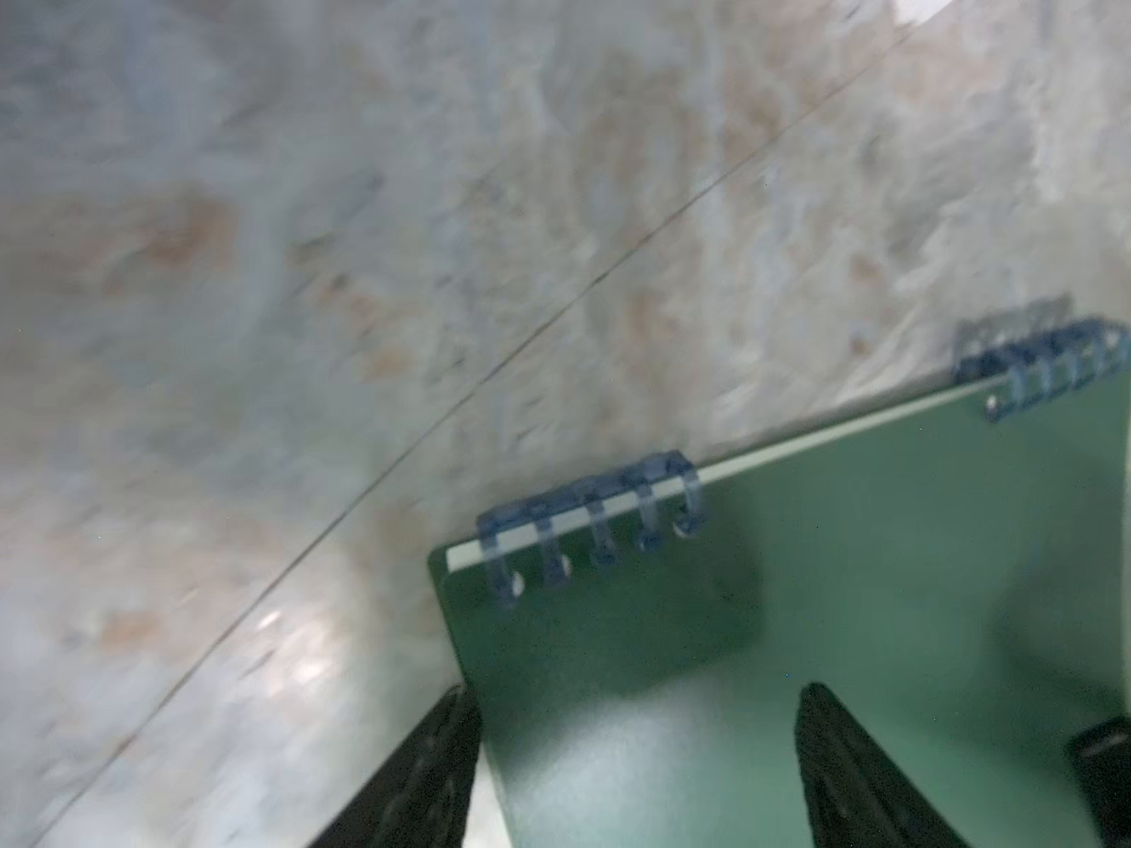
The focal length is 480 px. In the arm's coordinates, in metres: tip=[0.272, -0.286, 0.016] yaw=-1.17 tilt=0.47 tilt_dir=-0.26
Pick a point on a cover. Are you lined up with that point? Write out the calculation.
Cover: pixel (847, 573)
Spot straight below the gripper: (627, 679)
Gap right in the image ~ 0.056 m
Gap up in the image ~ 0.015 m
Image right, in the arm's axes = (cos(yaw), sin(yaw)) = (cos(-1.17), sin(-1.17)) = (0.390, -0.921)
Image up, in the arm's axes = (-sin(yaw), cos(yaw)) = (0.921, 0.390)
Move = gap right * image right + gap up * image up = 0.056 * (0.390, -0.921) + 0.015 * (0.921, 0.390) = (0.036, -0.046) m
New position = tip + move = (0.272, -0.286) + (0.036, -0.046) = (0.308, -0.332) m
Length of the move = sqrt(0.036**2 + (-0.046)**2) = 0.058 m
Lined up (within 0.02 m)? 0.058 >= 0.02, so no
